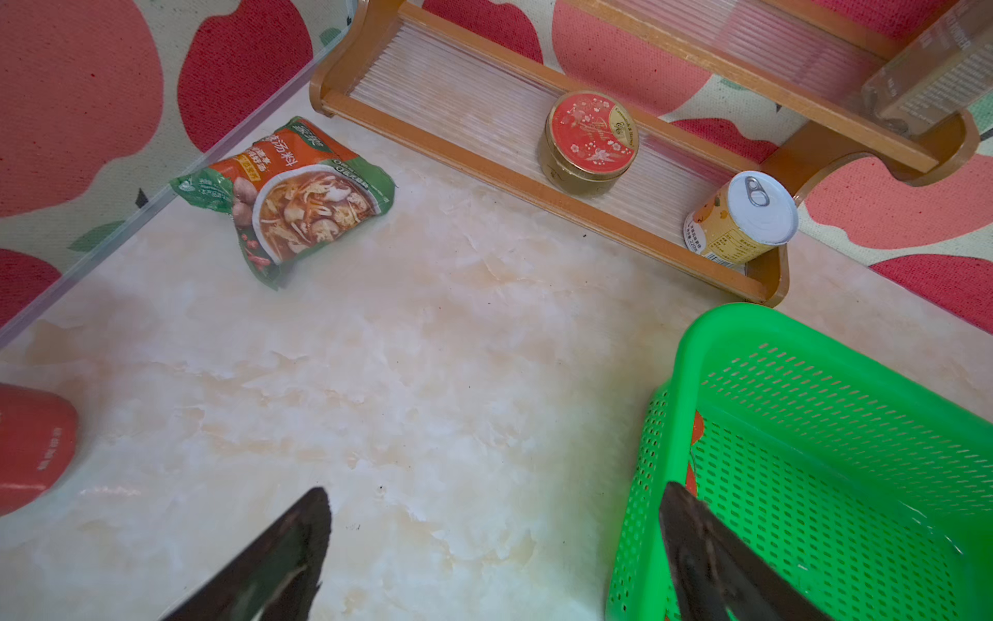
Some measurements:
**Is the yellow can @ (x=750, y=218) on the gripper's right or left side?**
Looks like right.

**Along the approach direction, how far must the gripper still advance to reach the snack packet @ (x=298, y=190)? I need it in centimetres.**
That'd be 24.1 cm.

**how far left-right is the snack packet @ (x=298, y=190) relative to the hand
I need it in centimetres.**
Estimate: 16.2 cm left.

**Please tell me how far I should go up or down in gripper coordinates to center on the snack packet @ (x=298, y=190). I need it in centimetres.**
It's 3.6 cm up.

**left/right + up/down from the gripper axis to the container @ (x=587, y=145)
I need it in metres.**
It's 0.098 m right and 0.065 m up in the gripper's frame.

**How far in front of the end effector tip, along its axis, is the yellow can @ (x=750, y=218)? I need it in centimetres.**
26.1 cm forward.

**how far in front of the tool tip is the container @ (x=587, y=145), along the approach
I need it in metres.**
0.316 m in the pointing direction.

